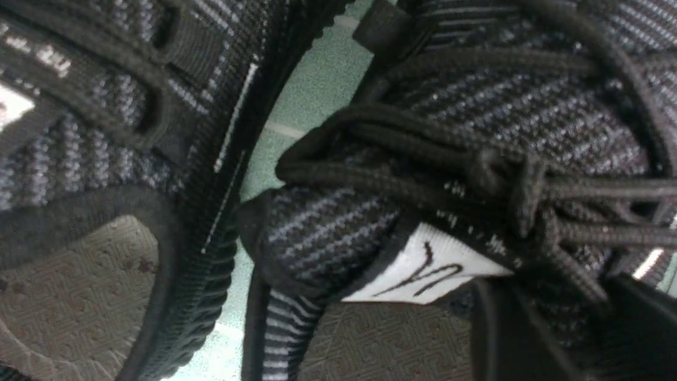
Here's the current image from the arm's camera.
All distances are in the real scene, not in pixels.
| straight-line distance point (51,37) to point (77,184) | 0.026 m. |
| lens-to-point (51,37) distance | 0.094 m. |
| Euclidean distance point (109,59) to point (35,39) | 0.012 m. |
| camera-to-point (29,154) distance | 0.088 m. |
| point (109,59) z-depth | 0.096 m. |
